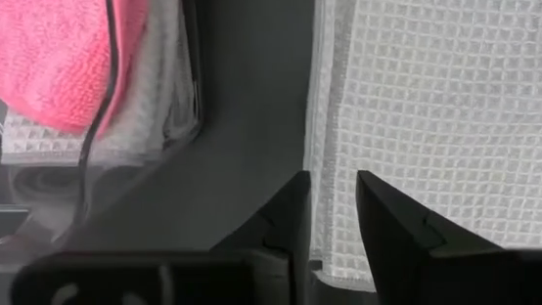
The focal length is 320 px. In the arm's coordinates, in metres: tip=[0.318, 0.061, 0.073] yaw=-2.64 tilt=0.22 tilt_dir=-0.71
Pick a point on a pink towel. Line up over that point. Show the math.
Pink towel: pixel (50, 41)
Spot straight below the gripper: (334, 145)
Error right in the image ≈ -0.131 m
Error up in the image ≈ 0.056 m
Image right, in the arm's axes = (cos(yaw), sin(yaw)) = (cos(-2.64), sin(-2.64)) = (-0.877, -0.481)
Image up, in the arm's axes = (-sin(yaw), cos(yaw)) = (0.481, -0.877)
Move = error right × image right + error up × image up = -0.131 × (-0.877, -0.481) + 0.056 × (0.481, -0.877) = (0.142, 0.014) m
Goal = tip + move = (0.318, 0.061) + (0.142, 0.014) = (0.460, 0.075) m
Distance to move = √(0.142² + 0.014²) = 0.143 m
Lined up to begin with (within 0.02 m)? 0.143 ≥ 0.02, so no
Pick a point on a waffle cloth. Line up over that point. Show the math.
Waffle cloth: pixel (463, 89)
Spot straight below the gripper: (334, 145)
Error right in the image ≈ 0.071 m
Error up in the image ≈ 0.032 m
Image right, in the arm's axes = (cos(yaw), sin(yaw)) = (cos(-2.64), sin(-2.64)) = (-0.877, -0.481)
Image up, in the arm's axes = (-sin(yaw), cos(yaw)) = (0.481, -0.877)
Move = error right × image right + error up × image up = 0.071 × (-0.877, -0.481) + 0.032 × (0.481, -0.877) = (-0.047, -0.062) m
Goal = tip + move = (0.318, 0.061) + (-0.047, -0.062) = (0.271, -0.001) m
Distance to move = √((-0.047)² + (-0.062)²) = 0.078 m
Lined up to begin with (within 0.02 m)? 0.078 ≥ 0.02, so no
